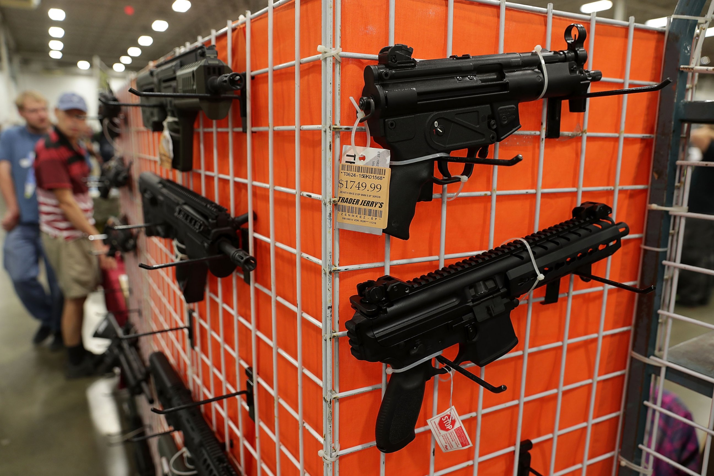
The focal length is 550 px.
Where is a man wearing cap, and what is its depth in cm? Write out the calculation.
Location: (69, 223)
Opposite edges: (62, 95), (79, 375)
Apparent size = sqrt((79 - 62)^2 + (375 - 95)^2) = 281 px
Physical size ≈ 173.6 cm
Distance = focal length * physical size / apparent size = 550 * 173.6 / 281 = 339.8 cm
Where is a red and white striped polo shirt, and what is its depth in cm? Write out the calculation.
Location: (60, 176)
Opposite edges: (56, 128), (65, 239)
Apparent size = sqrt((65 - 56)^2 + (239 - 128)^2) = 111 px
Physical size ≈ 67.5 cm
Distance = focal length * physical size / apparent size = 550 * 67.5 / 111 = 334.5 cm
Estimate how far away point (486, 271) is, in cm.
115.0
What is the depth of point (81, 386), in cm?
350.8
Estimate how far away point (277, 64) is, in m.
1.176
